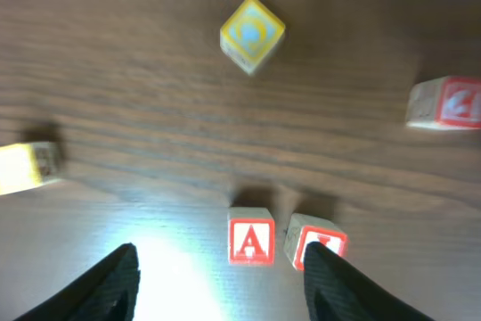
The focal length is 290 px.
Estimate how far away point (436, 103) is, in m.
0.18
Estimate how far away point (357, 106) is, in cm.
20.9
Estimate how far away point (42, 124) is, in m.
0.21
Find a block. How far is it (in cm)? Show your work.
Pixel: (252, 30)
Opposite edges: (231, 17), (271, 53)
Span in the image = sqrt((271 - 231)^2 + (53 - 17)^2) = 54 px
Physical span ≈ 3.3 cm
Depth = focal length * physical span / span in the image = 290 * 3.3 / 54 = 17.7 cm
